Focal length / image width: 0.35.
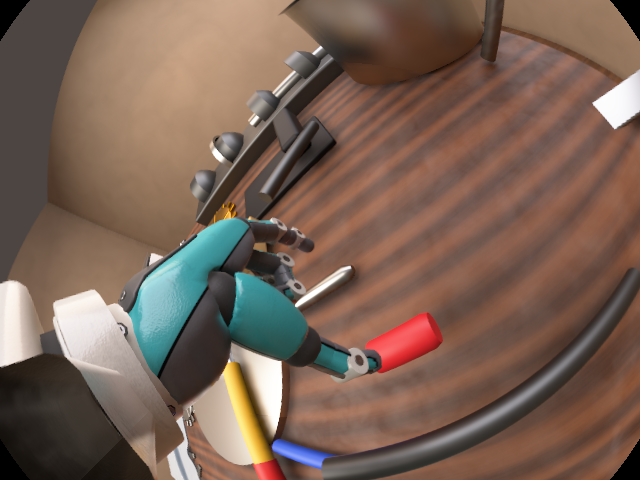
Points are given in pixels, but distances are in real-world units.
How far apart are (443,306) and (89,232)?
11.446ft

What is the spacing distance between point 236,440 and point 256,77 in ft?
7.308

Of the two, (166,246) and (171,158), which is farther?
(166,246)

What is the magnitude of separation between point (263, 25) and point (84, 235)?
120.83 inches

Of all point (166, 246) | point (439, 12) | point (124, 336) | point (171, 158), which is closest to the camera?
point (124, 336)

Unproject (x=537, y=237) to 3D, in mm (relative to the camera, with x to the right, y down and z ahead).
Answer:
(194, -2, 137)

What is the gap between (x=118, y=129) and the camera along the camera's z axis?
54.43 inches

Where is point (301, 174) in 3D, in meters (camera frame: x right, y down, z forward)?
(-0.034, -0.120, 0.404)

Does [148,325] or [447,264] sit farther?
[447,264]

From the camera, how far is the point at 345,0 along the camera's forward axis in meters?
0.188

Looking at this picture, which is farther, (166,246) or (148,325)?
(166,246)

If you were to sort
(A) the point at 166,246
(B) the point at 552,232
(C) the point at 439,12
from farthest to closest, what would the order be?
(A) the point at 166,246 > (C) the point at 439,12 > (B) the point at 552,232

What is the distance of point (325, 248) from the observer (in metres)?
0.312

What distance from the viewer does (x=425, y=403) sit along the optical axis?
157 mm

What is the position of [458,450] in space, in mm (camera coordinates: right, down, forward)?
(76, 116, 69)

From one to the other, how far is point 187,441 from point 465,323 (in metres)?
0.815

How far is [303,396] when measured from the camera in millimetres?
248

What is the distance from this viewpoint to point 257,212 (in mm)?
456

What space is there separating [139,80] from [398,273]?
2.363 meters

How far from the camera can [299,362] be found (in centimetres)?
6.2

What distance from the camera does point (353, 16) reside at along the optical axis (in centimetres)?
21.3

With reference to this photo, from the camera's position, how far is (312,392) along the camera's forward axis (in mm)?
242

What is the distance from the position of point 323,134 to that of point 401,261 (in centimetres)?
28.2
